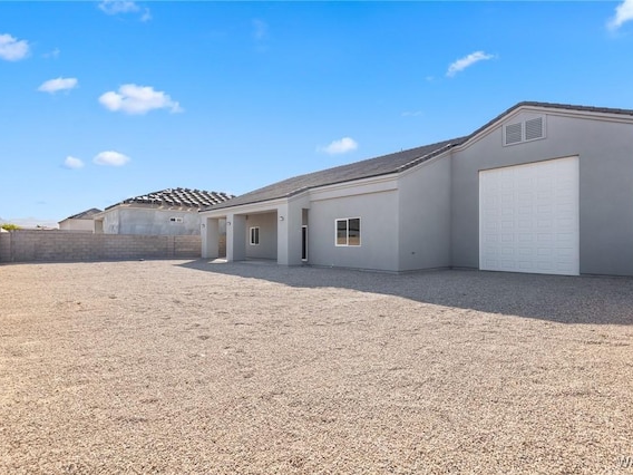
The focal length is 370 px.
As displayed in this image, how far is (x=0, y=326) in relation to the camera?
5.94 meters

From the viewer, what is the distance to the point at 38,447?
246 centimetres

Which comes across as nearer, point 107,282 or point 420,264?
point 107,282

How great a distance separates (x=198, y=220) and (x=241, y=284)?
20.0 m

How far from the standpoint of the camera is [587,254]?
38.4ft

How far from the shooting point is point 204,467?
7.24 feet

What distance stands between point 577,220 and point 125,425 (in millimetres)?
13636

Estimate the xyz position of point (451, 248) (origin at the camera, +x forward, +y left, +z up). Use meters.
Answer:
(15.22, -5.61, -0.43)

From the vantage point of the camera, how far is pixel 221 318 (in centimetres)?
651

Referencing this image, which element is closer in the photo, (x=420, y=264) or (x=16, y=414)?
(x=16, y=414)

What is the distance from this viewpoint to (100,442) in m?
2.52

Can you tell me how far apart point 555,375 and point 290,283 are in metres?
8.15

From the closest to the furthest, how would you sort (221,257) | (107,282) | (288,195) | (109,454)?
(109,454)
(107,282)
(288,195)
(221,257)

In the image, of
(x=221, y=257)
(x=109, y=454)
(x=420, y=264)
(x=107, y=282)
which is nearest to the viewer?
(x=109, y=454)

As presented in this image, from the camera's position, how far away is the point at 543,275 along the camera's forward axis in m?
12.3

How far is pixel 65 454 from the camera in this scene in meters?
2.38

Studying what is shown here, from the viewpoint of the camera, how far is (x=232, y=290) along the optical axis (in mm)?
9934

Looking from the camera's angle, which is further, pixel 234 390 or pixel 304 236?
pixel 304 236

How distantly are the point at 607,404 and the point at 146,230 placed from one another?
2816 centimetres

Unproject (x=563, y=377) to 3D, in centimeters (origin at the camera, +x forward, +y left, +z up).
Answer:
(360, -243, -138)

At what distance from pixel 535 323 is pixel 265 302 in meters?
5.08

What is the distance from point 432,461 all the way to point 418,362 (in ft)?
6.26

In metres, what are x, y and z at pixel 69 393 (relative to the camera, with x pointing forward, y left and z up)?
(3.35, 2.21, -1.39)
